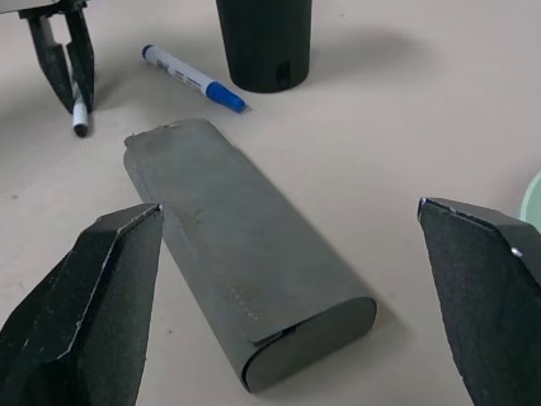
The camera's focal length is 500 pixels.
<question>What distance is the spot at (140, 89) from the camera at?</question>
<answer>37.2 centimeters</answer>
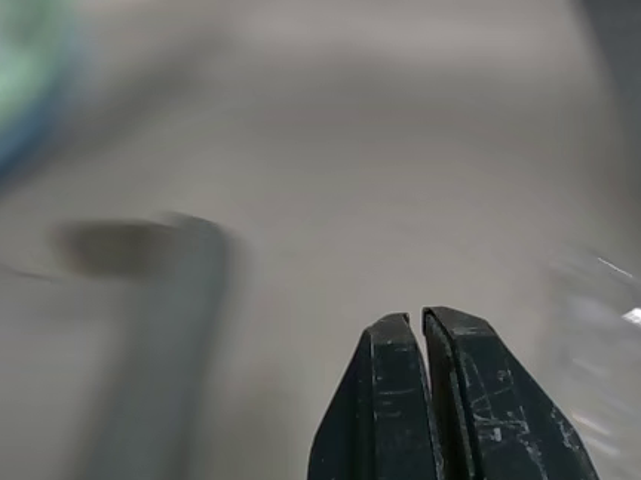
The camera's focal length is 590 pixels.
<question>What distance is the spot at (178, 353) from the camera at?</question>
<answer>16.4 centimeters</answer>
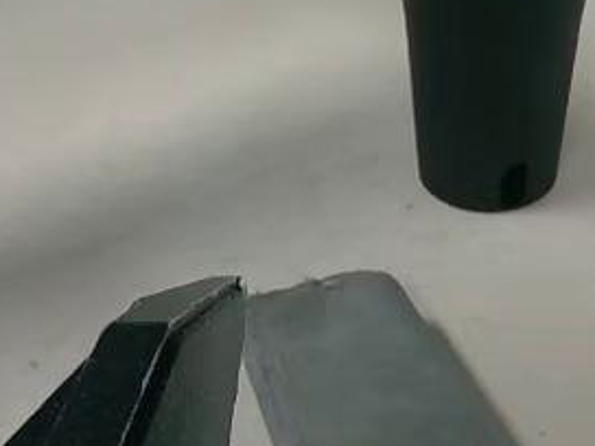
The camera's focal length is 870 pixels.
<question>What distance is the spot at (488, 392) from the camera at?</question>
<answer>26.8 centimeters</answer>
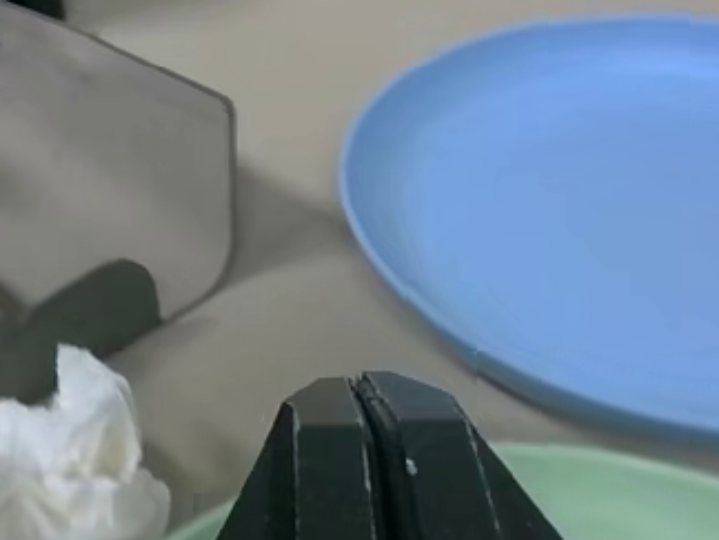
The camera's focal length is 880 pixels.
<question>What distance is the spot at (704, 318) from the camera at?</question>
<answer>23.2 centimeters</answer>
